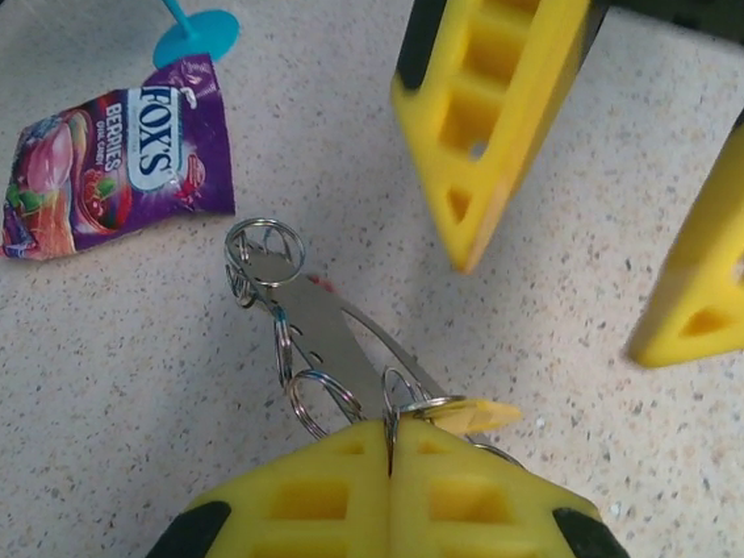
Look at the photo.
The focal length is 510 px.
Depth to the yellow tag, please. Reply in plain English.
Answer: 11.9 centimetres or so.
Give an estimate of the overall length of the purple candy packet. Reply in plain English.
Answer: Probably 14.5 centimetres.
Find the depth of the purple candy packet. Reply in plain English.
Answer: That's 31.2 centimetres.
